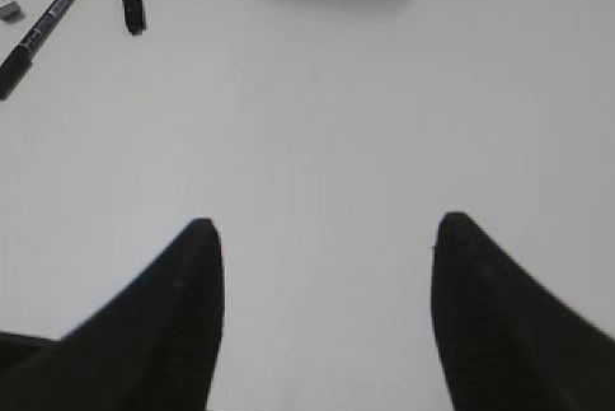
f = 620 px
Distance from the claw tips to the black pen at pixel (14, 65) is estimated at 40 cm.
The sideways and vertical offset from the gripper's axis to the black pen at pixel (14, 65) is 22 cm to the left and 7 cm down.
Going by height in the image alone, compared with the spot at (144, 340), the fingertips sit higher.
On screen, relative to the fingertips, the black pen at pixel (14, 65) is higher.
